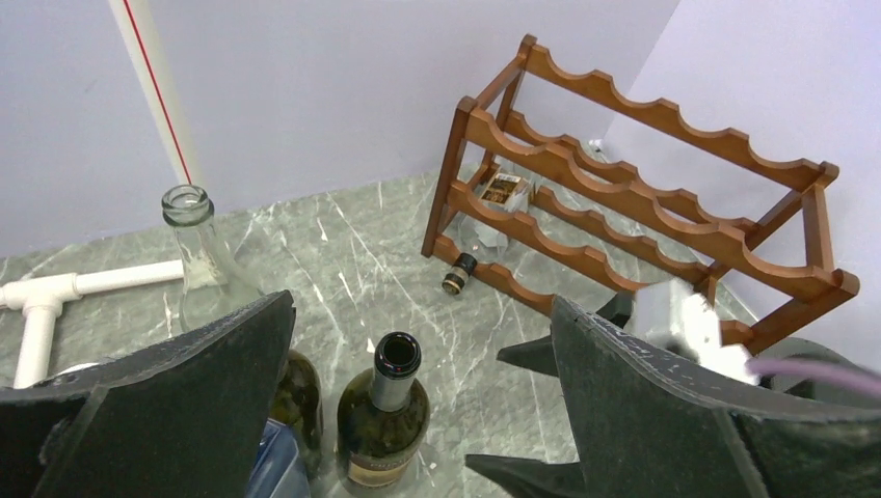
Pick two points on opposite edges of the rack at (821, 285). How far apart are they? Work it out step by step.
True size: about 43.7 cm
Opposite edges: (449, 137), (832, 250)
Apparent size = sqrt((832 - 449)^2 + (250 - 137)^2) = 399 px
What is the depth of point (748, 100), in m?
0.710
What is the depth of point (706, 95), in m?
0.768
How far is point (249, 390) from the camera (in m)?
0.116
